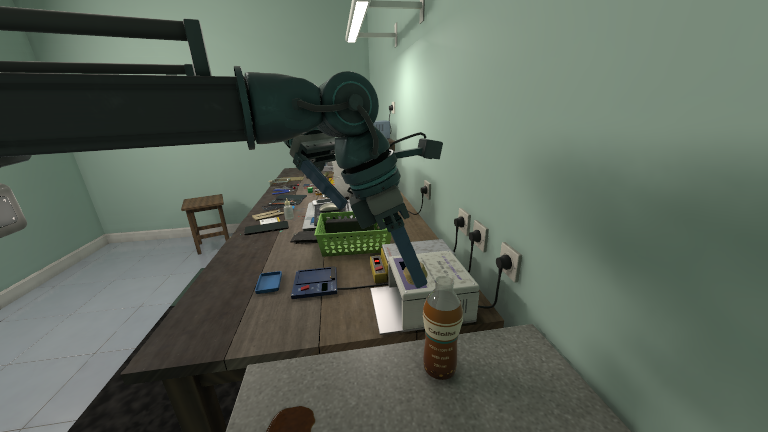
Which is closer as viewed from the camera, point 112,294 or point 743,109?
point 743,109

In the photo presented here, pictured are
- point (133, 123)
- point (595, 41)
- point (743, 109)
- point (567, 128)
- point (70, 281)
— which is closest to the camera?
point (133, 123)

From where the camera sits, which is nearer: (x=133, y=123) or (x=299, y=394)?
(x=133, y=123)

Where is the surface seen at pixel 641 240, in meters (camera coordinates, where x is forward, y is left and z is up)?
(0.368, -0.324, -0.031)

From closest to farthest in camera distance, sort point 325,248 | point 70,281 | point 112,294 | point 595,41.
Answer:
point 595,41 → point 325,248 → point 112,294 → point 70,281

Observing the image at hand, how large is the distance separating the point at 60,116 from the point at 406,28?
4.760 feet

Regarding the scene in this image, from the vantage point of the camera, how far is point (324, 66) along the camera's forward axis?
270.2 cm

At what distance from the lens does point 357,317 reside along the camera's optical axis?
681mm

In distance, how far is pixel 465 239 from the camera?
898mm

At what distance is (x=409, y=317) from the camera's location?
24.46 inches

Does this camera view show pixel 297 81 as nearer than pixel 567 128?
Yes

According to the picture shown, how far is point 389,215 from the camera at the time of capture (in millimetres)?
340

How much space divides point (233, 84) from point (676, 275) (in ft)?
1.654

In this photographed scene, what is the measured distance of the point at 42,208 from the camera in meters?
2.309

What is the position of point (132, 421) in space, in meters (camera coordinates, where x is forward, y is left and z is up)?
(1.228, 1.058, -0.864)

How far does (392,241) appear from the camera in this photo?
1057 millimetres

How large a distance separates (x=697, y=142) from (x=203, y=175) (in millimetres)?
3317

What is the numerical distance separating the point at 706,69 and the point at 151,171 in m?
3.551

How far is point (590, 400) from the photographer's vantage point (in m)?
0.437

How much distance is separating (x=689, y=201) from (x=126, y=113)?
0.541 meters

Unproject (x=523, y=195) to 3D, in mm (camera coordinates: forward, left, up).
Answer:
(597, -285, 42)

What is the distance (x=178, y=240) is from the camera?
9.664 feet

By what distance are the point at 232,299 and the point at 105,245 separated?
3.161 meters
